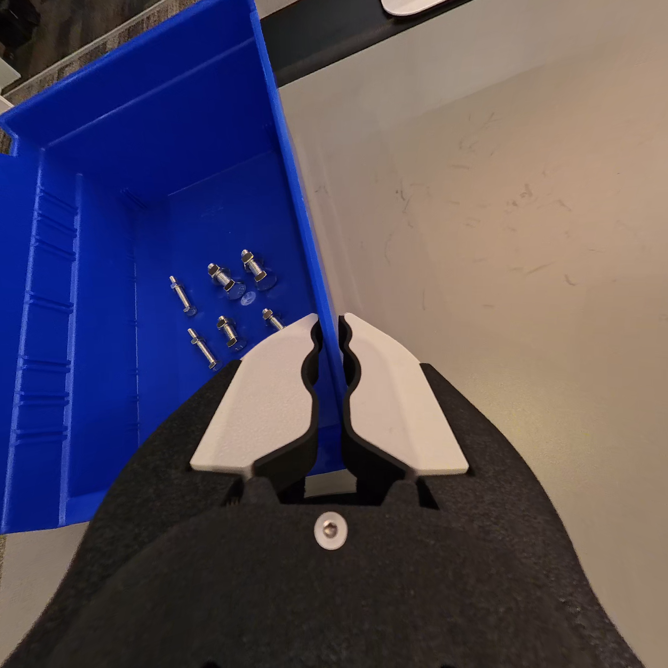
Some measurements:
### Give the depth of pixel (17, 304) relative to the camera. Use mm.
I'd estimate 188mm.

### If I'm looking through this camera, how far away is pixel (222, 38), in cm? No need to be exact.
Close to 19cm.

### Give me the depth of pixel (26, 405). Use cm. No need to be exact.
Pixel (26, 405) sits about 18cm away.

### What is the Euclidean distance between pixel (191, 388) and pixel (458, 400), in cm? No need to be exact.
That's roughly 22cm.

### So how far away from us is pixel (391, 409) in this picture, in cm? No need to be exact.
Somewhere near 8cm.

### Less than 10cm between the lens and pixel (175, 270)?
nope

